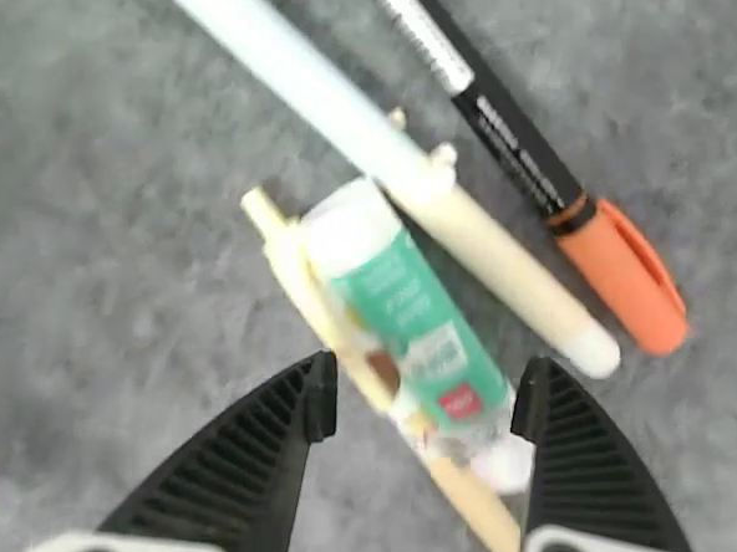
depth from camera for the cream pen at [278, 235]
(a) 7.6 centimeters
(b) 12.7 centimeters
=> b
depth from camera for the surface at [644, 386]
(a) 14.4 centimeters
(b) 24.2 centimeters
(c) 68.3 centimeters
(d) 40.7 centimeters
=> a
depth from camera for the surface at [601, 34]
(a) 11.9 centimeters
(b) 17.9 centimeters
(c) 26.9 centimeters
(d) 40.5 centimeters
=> a
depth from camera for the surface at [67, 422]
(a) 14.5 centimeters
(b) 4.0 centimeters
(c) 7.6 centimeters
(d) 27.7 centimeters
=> a
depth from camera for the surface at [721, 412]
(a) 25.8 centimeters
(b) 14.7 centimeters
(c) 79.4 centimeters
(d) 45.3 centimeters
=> b
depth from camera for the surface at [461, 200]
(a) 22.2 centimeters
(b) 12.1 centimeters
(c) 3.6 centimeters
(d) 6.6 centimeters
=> b
